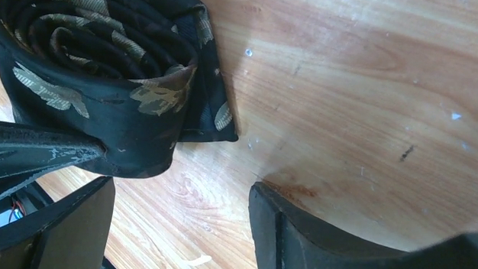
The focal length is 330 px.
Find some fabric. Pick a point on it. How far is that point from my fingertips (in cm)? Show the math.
Where the fingertips would meet: pixel (179, 185), depth ~ 14.9 cm
Fabric: pixel (100, 29), depth ~ 13.5 cm
Forward = object depth - fingertip depth = 13.5 - 14.9 = -1.4 cm
Right of the fingertips ~ -3.2 cm
Down from the fingertips ~ -6.6 cm
Straight-line distance = sqrt(forward**2 + right**2 + down**2) = sqrt((-1.4)**2 + (-3.2)**2 + (-6.6)**2) = 7.5 cm
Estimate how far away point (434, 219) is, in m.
0.103
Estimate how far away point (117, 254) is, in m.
0.302
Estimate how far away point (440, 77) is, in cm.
8.9
